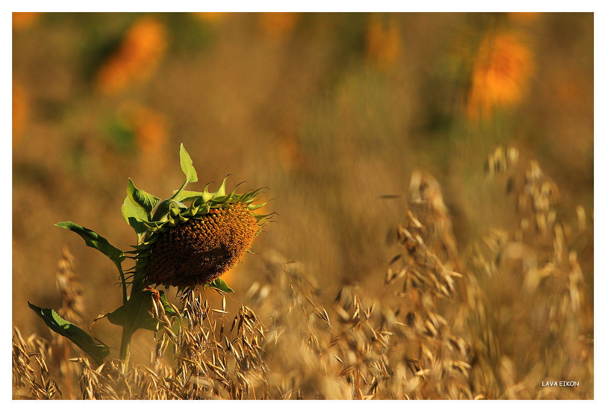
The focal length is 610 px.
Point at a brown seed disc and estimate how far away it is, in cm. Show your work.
Position in the image: (201, 247)
Opposite edges: (147, 278), (255, 218)
Apparent size = √((255 − 147)² + (278 − 218)²) = 124 px
Physical size ≈ 12.1 cm
Depth = focal length × physical size / apparent size = 610 × 12.1 / 124 = 59.5 cm
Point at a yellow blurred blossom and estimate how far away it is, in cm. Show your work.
Position in the image: (499, 74)
Opposite edges: (475, 118), (517, 36)
Apparent size = √((517 − 475)² + (118 − 36)²) = 92 px
Physical size ≈ 14.9 cm
Depth = focal length × physical size / apparent size = 610 × 14.9 / 92 = 98.8 cm
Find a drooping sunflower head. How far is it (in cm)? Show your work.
Position in the image: (192, 232)
Opposite edges: (131, 252), (264, 203)
Apparent size = √((264 − 131)² + (252 − 203)²) = 142 px
Physical size ≈ 14.1 cm
Depth = focal length × physical size / apparent size = 610 × 14.1 / 142 = 60.6 cm
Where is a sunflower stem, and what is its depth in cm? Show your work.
Position in the image: (125, 348)
Opposite edges: (125, 327), (125, 372)
Apparent size = 372 − 327 = 45 px
Physical size ≈ 4.8 cm
Depth = focal length × physical size / apparent size = 610 × 4.8 / 45 = 65.1 cm
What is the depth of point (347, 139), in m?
1.05
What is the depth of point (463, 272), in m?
0.71
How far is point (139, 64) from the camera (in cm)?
120.9
